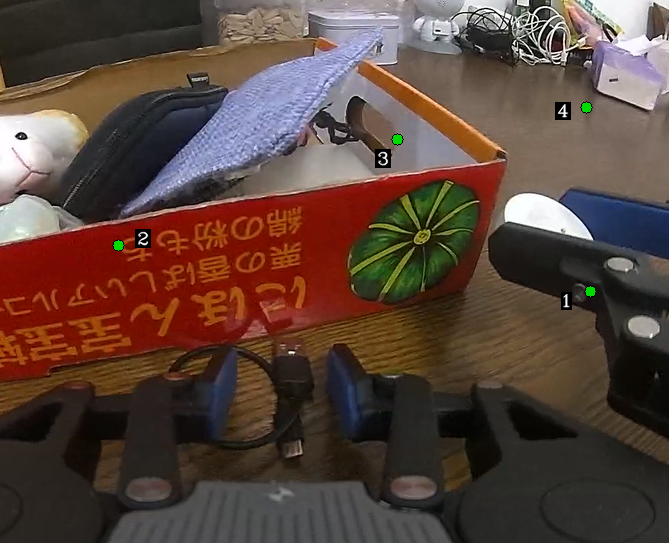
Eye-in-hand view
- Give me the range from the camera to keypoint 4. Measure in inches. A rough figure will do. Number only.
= 19
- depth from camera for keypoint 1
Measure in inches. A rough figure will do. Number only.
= 4
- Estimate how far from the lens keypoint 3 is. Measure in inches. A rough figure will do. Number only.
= 9
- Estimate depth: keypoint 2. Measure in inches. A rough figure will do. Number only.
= 5
